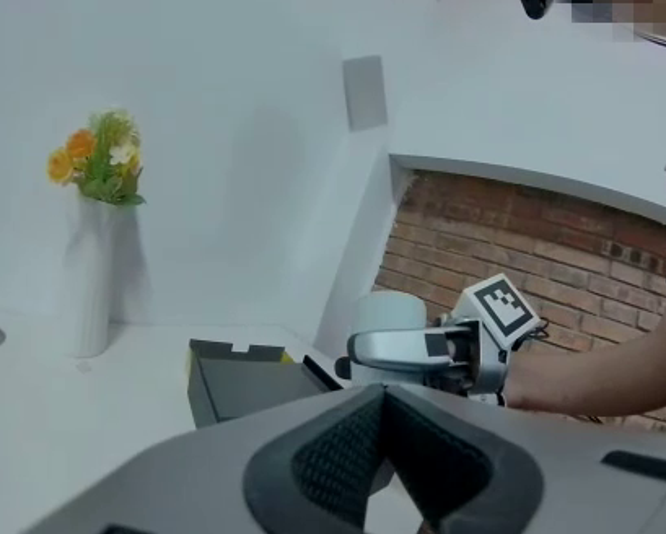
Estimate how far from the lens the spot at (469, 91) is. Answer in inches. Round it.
~24 inches

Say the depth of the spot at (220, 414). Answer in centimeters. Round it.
~23 centimeters

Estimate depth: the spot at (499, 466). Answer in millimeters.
~42 millimeters

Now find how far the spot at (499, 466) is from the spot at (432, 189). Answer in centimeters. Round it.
~87 centimeters

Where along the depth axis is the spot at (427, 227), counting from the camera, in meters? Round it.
~0.78 meters

